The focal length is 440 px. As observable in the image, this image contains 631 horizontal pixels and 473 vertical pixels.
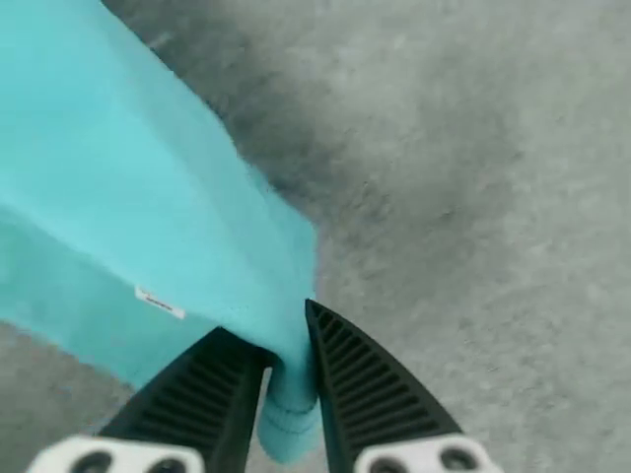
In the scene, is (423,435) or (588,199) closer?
(423,435)

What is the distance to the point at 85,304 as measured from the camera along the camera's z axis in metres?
0.191

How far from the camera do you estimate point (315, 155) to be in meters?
0.242

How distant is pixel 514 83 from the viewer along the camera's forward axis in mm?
275

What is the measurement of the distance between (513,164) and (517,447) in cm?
21.6

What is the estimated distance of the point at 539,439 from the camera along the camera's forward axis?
34.6 cm

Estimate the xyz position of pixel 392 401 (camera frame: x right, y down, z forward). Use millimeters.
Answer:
(14, 33, 90)

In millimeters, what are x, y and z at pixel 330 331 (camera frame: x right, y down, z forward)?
(1, 25, 118)

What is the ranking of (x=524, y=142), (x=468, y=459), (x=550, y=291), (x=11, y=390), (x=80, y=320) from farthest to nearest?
(x=550, y=291)
(x=524, y=142)
(x=11, y=390)
(x=80, y=320)
(x=468, y=459)

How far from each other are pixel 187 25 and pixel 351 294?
167 millimetres

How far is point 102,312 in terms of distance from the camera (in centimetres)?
19.2

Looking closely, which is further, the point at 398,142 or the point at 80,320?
the point at 398,142

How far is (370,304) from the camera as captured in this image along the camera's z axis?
27.3cm

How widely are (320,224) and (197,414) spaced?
172mm

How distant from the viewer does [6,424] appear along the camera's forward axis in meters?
0.221

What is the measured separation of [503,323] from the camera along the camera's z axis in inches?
12.21

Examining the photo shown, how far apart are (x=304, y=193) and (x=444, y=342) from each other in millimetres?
141

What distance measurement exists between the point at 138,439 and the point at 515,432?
33.1 cm

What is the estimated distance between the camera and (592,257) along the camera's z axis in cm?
32.5

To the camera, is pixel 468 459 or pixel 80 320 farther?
pixel 80 320

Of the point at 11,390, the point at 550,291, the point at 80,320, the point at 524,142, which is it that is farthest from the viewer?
the point at 550,291

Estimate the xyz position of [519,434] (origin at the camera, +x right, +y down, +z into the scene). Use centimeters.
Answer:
(14.6, 14.9, 33.7)

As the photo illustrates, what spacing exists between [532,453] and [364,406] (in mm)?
328
